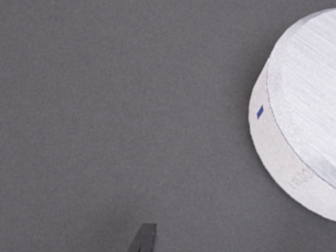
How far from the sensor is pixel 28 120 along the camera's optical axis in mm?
151

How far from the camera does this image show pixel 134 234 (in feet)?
0.438

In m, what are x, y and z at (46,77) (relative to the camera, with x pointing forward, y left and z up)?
(0.160, 0.054, 0.022)

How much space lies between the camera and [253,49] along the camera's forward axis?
0.563ft

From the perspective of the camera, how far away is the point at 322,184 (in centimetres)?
11.6

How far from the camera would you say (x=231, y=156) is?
148mm

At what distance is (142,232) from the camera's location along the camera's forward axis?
0.337 feet

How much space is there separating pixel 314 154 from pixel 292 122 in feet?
0.041

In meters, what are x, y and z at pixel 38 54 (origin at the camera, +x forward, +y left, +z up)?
(0.164, 0.059, 0.033)

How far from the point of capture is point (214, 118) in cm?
15.5

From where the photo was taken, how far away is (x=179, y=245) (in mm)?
132

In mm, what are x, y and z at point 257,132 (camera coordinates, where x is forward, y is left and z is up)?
(139, -36, -3)

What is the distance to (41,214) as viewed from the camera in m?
0.135
